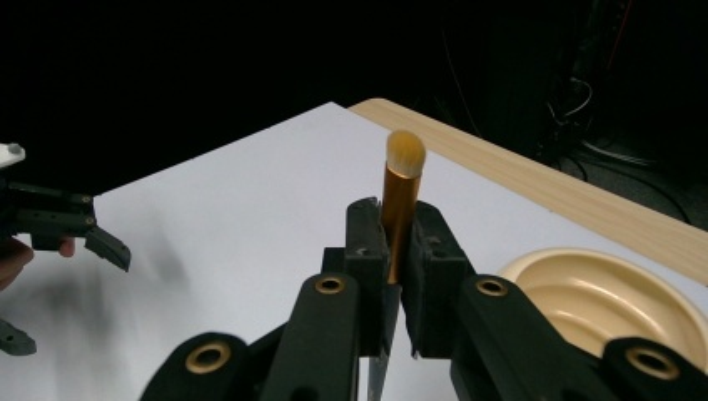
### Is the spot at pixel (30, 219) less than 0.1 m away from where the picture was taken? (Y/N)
N.

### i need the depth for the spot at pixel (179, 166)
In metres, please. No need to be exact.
About 0.52 m.

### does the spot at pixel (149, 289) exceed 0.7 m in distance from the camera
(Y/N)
N.

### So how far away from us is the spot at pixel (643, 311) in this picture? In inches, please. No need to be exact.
About 8 in.

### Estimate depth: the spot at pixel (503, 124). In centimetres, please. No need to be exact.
About 143 cm.

